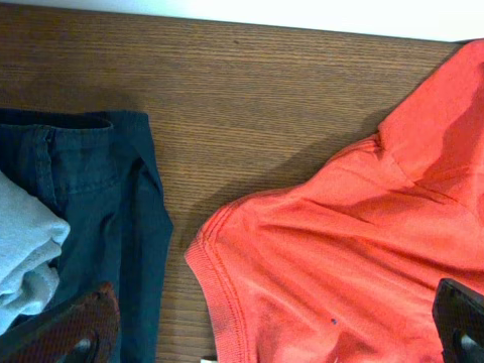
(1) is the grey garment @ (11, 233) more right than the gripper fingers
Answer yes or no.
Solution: no
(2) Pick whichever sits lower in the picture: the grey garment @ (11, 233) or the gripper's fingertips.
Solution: In the picture, the gripper's fingertips appear lower than the grey garment @ (11, 233).
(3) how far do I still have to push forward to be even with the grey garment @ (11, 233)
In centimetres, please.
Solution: Around 5.8 cm to go.
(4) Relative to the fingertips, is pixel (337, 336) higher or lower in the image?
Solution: Pixel (337, 336) is lower in the image.
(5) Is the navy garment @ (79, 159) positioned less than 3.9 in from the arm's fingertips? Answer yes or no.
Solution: no
